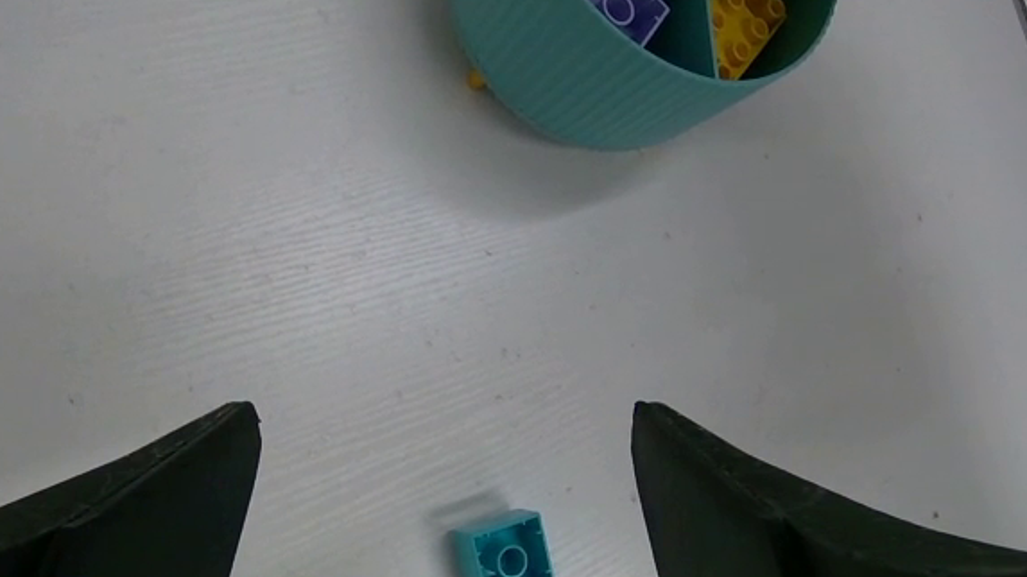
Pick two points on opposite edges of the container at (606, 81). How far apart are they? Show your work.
Physical size: about 15.3 cm
Edges: (456, 26), (827, 26)
Apparent size = 827 - 456 = 371 px
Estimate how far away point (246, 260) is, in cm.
27.5
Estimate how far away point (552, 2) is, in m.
0.244
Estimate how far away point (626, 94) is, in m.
0.262
